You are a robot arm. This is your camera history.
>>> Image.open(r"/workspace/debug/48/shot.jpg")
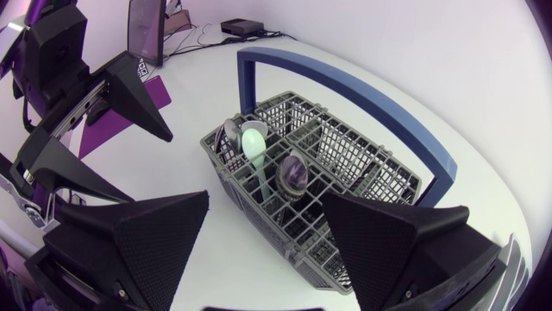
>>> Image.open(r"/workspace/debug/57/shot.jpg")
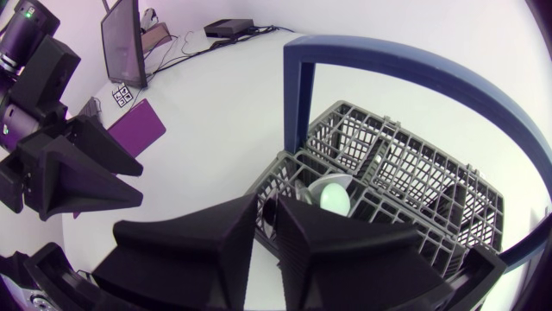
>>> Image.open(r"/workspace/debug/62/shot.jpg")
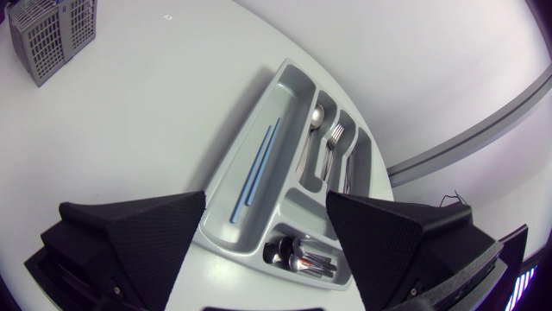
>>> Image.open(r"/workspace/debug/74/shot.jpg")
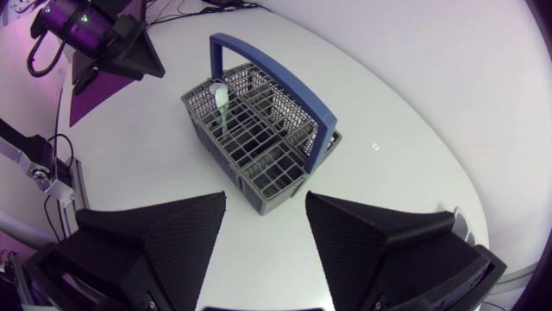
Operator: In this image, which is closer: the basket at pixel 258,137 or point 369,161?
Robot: the basket at pixel 258,137
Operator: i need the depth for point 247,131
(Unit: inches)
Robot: about 10.3 inches
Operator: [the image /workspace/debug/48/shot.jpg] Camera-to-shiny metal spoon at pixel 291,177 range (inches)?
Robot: about 6.0 inches
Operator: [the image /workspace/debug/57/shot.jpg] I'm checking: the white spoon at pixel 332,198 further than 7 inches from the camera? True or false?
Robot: false
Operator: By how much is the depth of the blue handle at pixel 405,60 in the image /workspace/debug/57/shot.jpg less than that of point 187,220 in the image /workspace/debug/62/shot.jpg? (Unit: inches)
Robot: 1.2 inches
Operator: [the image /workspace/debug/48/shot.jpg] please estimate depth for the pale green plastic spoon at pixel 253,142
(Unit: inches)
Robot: about 7.9 inches
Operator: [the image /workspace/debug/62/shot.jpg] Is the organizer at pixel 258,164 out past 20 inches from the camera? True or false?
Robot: false
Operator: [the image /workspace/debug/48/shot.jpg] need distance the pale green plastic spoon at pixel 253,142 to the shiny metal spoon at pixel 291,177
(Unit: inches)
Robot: about 2.6 inches
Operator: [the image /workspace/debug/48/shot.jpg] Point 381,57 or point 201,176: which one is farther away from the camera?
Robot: point 381,57
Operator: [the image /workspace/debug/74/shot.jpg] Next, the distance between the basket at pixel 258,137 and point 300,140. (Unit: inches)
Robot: about 2.3 inches
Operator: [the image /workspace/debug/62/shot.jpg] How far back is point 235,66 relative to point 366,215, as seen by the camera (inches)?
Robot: about 11.7 inches
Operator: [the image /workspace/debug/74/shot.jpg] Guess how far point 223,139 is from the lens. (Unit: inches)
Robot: about 10.3 inches
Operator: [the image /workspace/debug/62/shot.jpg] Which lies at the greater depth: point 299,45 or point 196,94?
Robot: point 299,45
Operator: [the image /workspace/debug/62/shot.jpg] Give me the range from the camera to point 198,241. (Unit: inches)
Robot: about 7.0 inches
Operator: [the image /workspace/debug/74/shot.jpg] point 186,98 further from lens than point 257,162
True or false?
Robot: true
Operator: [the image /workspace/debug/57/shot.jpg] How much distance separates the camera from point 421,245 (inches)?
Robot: about 3.3 inches
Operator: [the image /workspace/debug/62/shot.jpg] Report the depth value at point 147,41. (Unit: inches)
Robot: about 10.6 inches
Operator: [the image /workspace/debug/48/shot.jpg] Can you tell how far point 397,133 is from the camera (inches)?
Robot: about 3.6 inches
